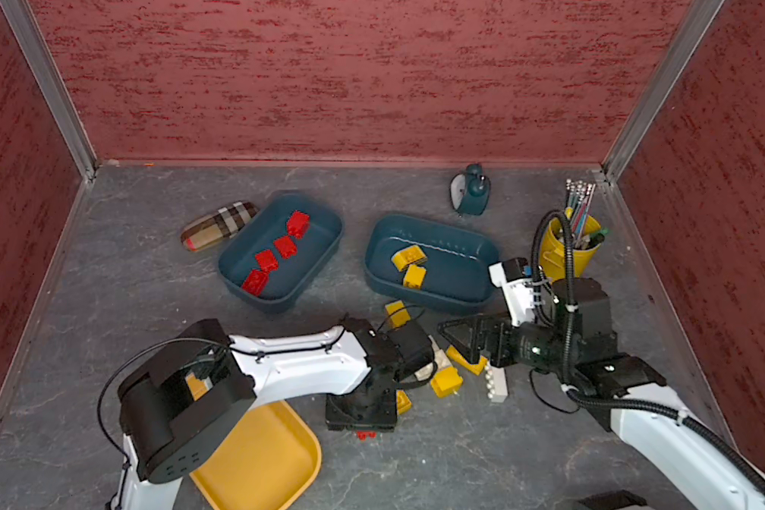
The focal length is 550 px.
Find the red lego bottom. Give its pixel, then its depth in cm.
(298, 223), 110.7 cm
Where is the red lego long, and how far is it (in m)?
(256, 279), 1.019 m
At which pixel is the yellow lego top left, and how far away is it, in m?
(413, 255), 1.075 m
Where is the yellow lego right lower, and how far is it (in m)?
(447, 380), 0.900 m
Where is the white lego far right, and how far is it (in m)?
(495, 377), 0.906 m
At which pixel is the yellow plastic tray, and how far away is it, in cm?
(258, 472), 83.6 cm
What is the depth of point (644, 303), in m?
1.036
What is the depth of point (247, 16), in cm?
99.7
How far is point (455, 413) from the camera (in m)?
0.890
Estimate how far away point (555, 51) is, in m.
1.064
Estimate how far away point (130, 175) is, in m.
1.226
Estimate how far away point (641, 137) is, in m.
1.198
